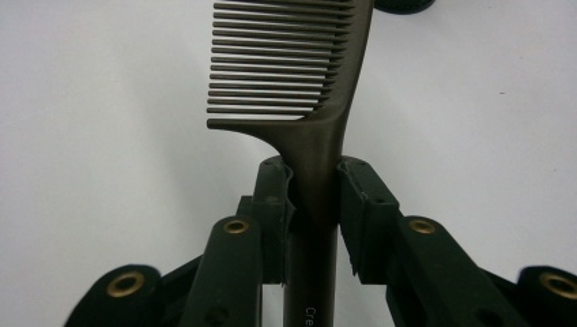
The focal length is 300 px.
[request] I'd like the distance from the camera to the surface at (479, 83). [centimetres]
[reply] 22.1
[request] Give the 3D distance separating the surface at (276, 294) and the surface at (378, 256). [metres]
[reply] 0.099
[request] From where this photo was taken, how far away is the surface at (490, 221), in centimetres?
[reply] 18.0
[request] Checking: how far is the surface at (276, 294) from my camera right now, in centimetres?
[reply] 15.3
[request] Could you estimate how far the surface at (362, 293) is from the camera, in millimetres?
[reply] 158
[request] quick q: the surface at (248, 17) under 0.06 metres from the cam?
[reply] No
